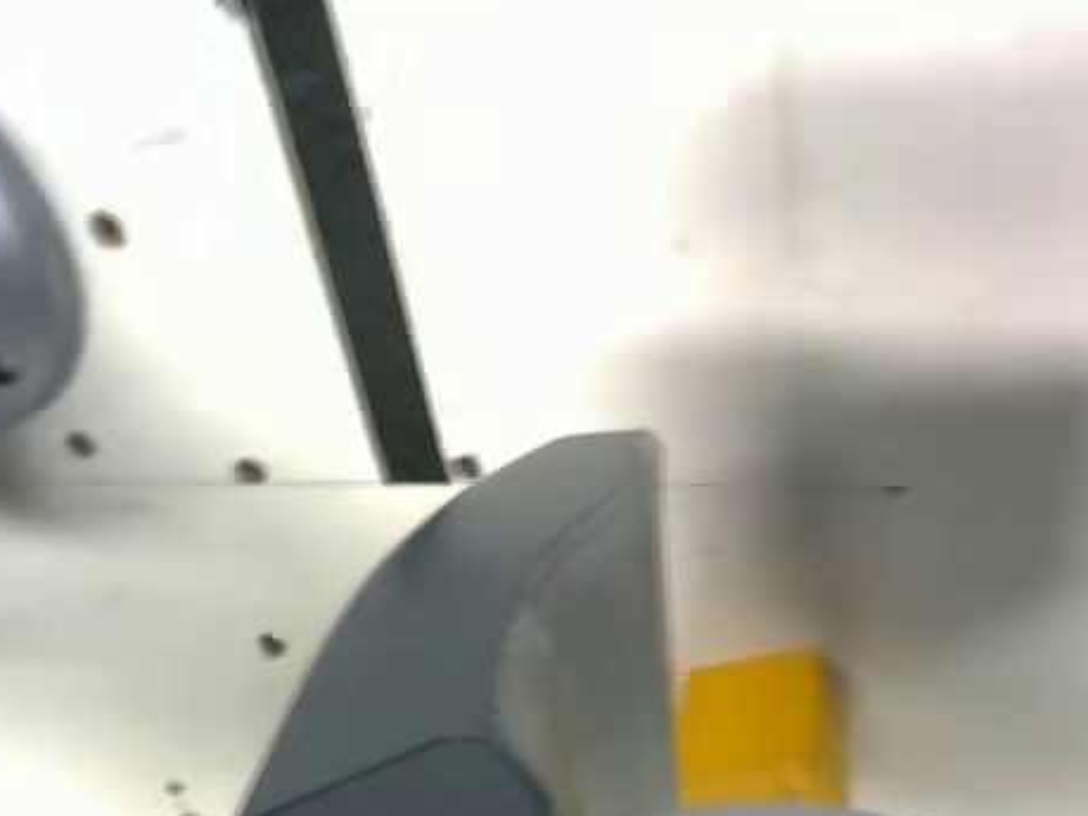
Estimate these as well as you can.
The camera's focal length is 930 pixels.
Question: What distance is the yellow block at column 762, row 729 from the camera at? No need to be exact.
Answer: 25 cm

